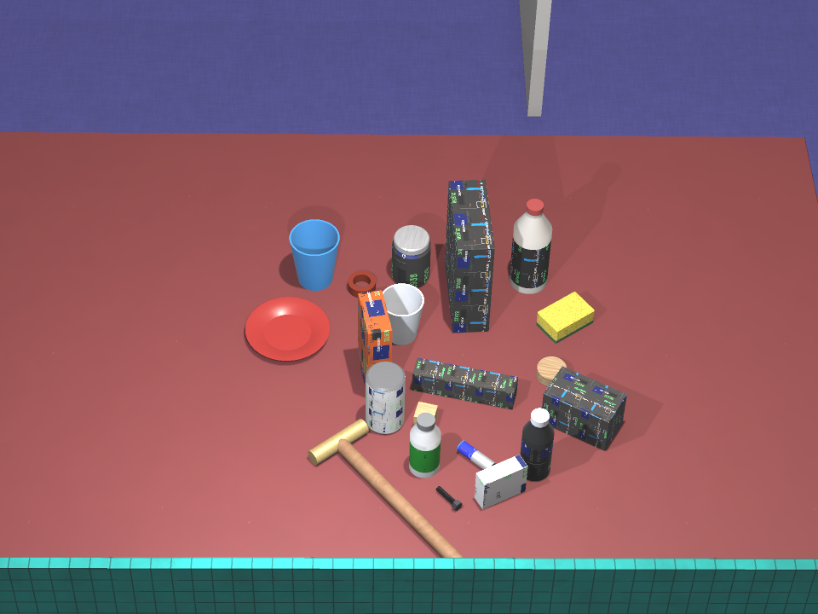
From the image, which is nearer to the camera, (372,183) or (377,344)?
(377,344)

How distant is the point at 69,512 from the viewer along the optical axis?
10.712 feet

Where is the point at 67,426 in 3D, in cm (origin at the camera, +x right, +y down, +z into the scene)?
(-58.1, 20.4, 338.3)

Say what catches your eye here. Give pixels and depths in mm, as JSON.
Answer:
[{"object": "cup", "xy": [404, 311], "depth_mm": 3531}]

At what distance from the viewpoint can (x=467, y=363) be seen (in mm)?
3491

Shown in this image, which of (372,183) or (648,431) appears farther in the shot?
(372,183)

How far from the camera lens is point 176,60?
16.850 feet

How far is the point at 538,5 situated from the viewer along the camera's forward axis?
474.6 cm

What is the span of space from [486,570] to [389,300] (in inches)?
26.20

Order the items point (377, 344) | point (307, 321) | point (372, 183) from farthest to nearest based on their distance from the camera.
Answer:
point (372, 183) → point (307, 321) → point (377, 344)

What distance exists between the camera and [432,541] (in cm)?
321.6

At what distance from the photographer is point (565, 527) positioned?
3264 mm

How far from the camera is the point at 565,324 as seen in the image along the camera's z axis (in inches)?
138.18

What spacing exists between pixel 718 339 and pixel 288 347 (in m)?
0.765

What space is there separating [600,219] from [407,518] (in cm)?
79.0

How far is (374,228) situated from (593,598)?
94.2 centimetres

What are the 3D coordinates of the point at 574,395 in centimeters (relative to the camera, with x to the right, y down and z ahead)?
(27.9, 14.8, 334.7)

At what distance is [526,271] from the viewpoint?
3.559m
